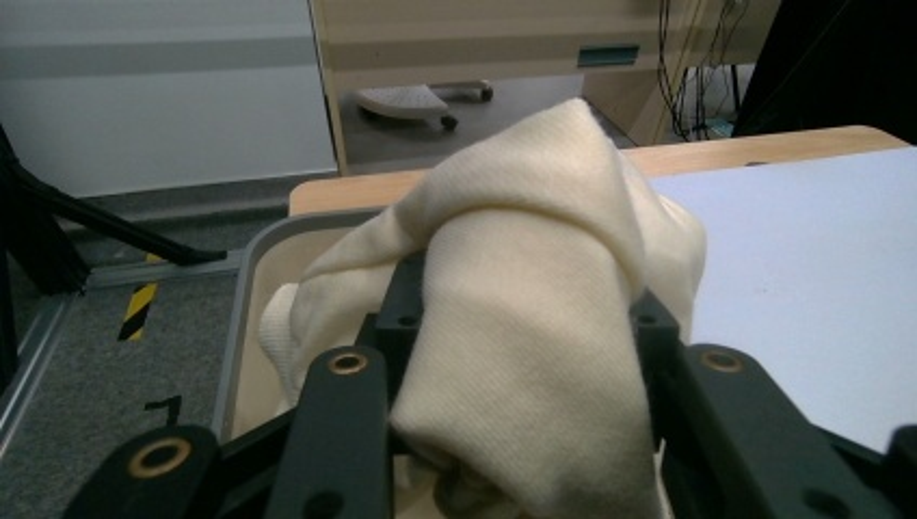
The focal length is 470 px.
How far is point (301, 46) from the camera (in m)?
1.277
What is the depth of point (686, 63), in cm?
161.9
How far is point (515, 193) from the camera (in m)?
0.083
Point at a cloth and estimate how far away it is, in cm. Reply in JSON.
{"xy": [546, 228], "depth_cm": 8.1}
